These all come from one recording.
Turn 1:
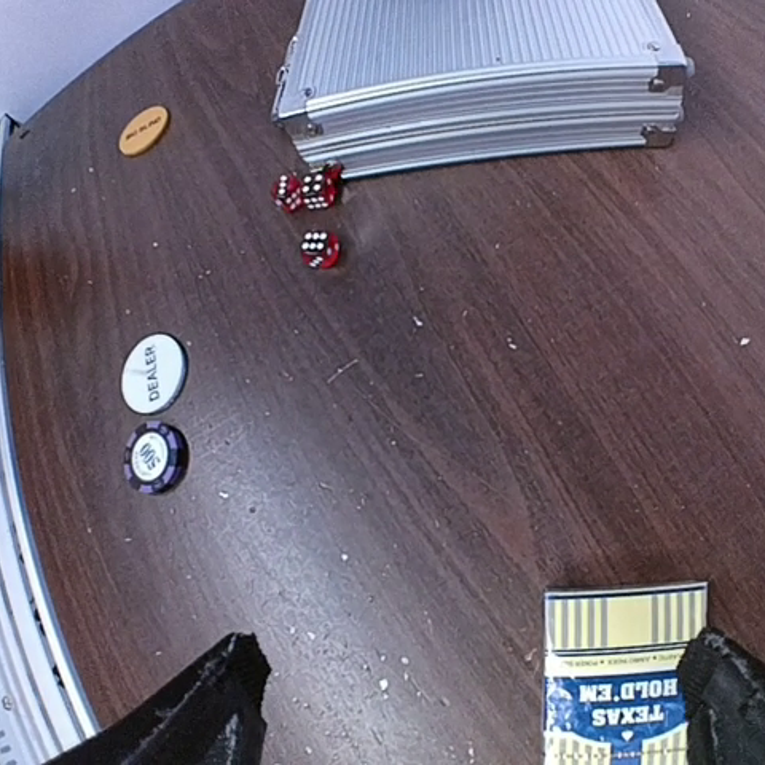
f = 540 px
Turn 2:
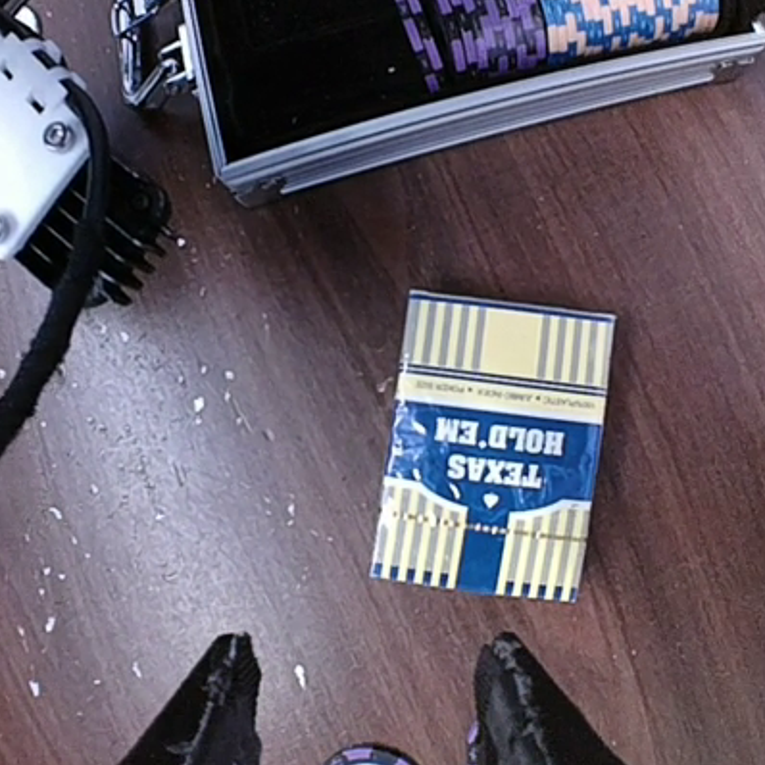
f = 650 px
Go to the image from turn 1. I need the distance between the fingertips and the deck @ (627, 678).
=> About 13 cm.
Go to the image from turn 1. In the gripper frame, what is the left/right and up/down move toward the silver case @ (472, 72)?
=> 0 cm to the right and 13 cm up.
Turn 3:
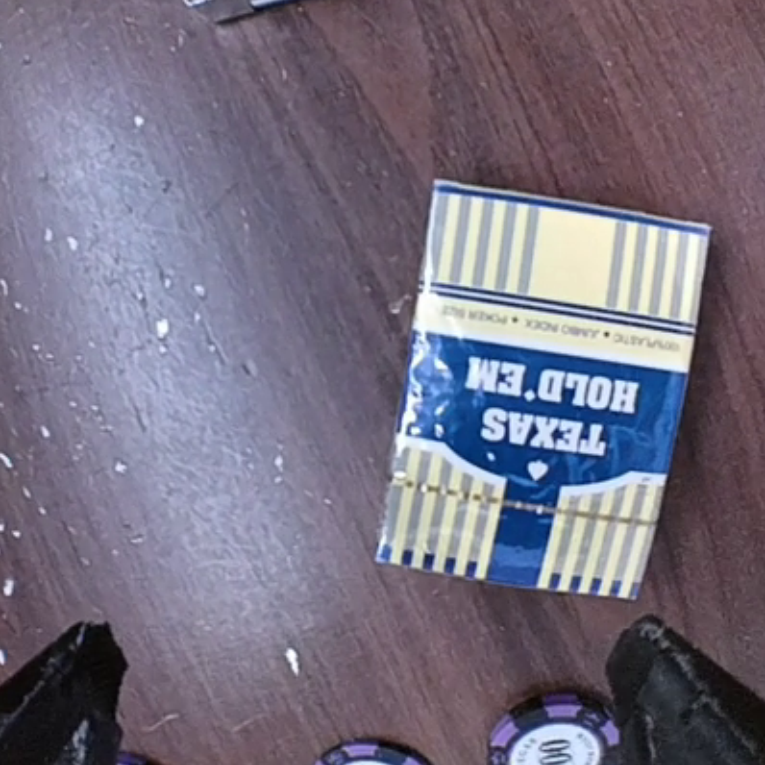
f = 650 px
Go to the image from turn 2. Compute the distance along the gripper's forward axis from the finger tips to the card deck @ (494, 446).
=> Approximately 10 cm.
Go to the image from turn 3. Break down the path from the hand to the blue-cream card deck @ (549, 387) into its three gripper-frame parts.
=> 4 cm to the right, 2 cm up and 6 cm forward in the gripper frame.
